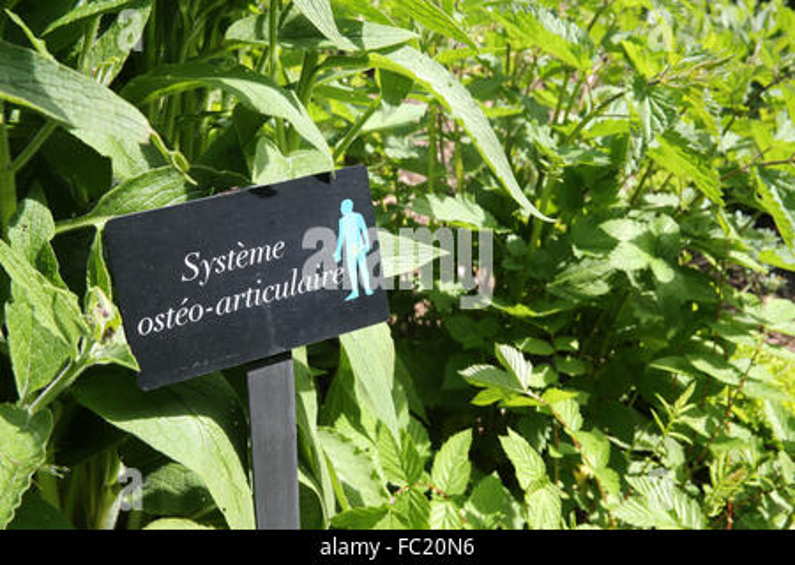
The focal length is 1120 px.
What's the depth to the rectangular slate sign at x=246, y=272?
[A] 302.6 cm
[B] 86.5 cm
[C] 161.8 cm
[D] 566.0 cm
[B]
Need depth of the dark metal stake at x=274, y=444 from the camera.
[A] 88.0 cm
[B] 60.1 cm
[A]
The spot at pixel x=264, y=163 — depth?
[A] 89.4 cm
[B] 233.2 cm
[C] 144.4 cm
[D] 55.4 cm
[A]
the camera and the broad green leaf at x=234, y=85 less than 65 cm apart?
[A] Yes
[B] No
[B]
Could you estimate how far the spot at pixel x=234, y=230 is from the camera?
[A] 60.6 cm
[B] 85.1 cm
[B]
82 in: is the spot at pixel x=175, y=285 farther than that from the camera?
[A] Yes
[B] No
[B]
